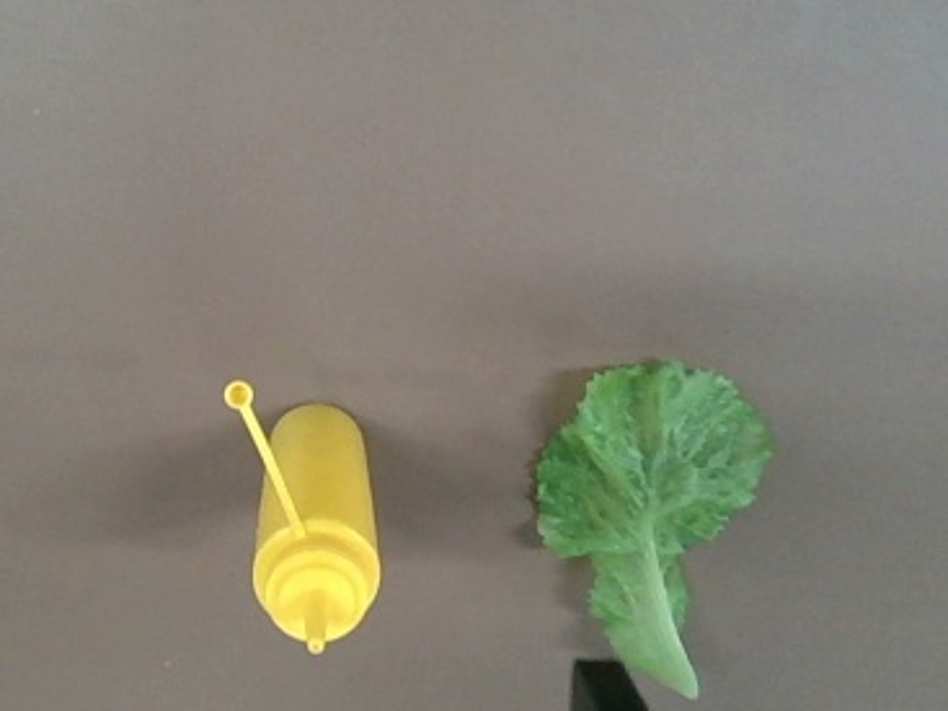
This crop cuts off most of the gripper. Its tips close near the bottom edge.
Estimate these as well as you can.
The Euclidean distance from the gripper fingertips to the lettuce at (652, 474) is 37 centimetres.
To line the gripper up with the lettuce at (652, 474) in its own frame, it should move 16 centimetres to the right and 6 centimetres down.
